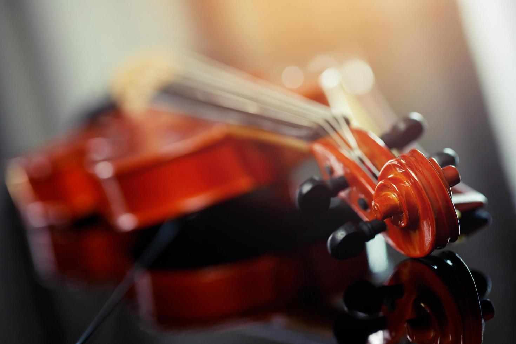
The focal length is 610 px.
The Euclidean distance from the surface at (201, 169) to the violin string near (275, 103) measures 9.7 cm.
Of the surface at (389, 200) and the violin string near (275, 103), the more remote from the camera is the violin string near (275, 103).
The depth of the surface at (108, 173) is 53.1 cm.
